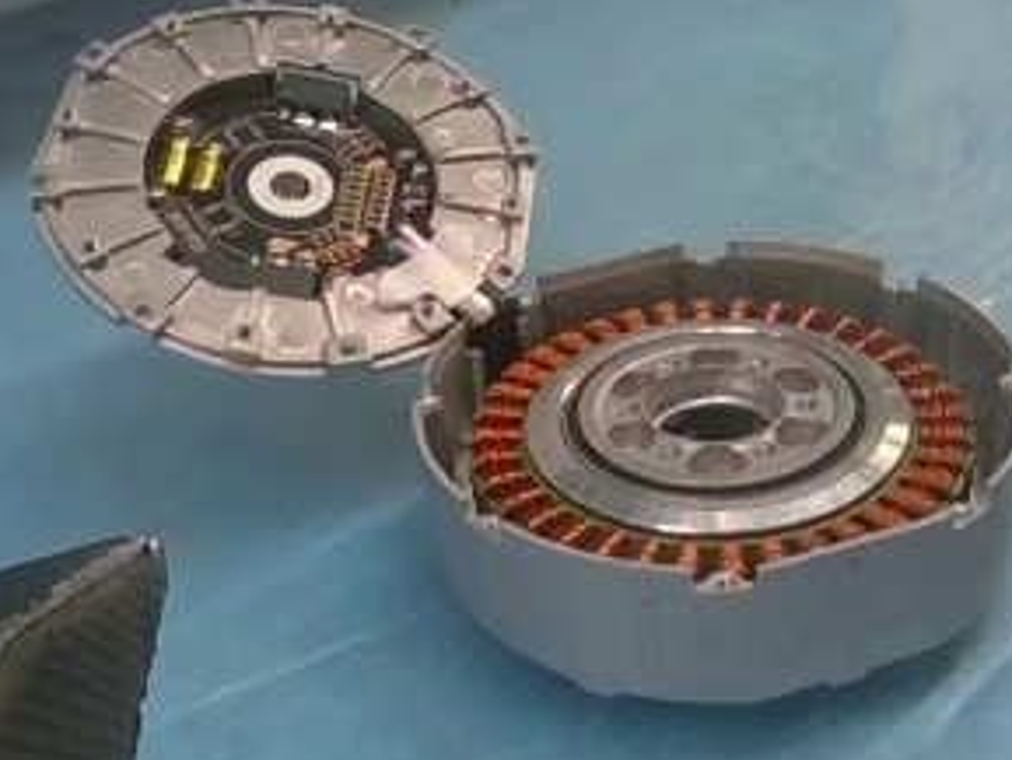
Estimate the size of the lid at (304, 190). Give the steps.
Actual size ~ 8.8 cm
Edges: (38, 154), (528, 221)
Apparent size = sqrt((528 - 38)**2 + (221 - 154)**2) = 495 px
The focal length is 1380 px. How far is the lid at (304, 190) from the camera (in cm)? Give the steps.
Depth = focal length * actual size / apparent size = 1380 * 8.8 / 495 = 24.5 cm
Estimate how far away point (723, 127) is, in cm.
37.4
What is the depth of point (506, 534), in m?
0.188
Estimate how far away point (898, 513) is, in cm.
19.0
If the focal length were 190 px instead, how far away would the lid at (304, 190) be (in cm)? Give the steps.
Depth = focal length * actual size / apparent size = 190 * 8.8 / 495 = 3.4 cm
